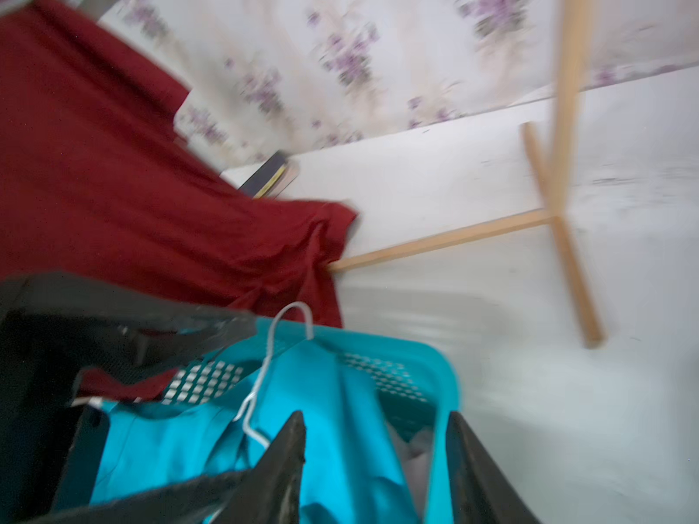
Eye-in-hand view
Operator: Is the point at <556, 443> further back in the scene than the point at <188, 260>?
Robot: No.
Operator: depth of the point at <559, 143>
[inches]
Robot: 8.9 in.
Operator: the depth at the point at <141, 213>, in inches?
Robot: 15.7 in.
